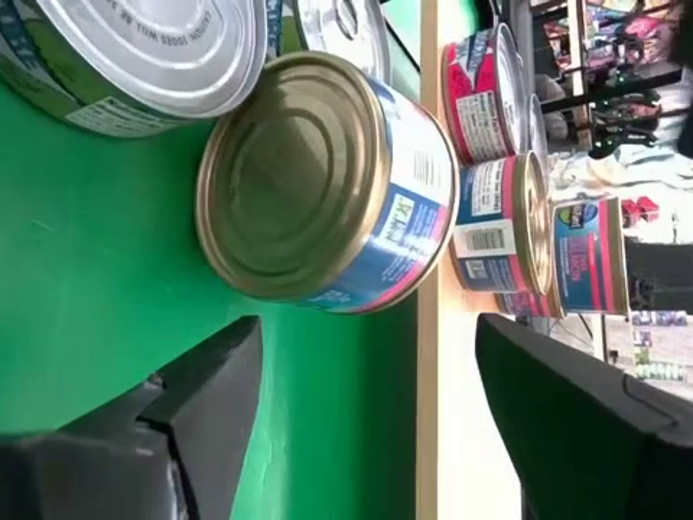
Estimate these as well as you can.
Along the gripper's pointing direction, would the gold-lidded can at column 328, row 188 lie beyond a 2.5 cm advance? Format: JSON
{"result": true}
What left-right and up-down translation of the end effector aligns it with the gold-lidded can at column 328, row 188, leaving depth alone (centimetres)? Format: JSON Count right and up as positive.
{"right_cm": -0.8, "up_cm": 2.7}
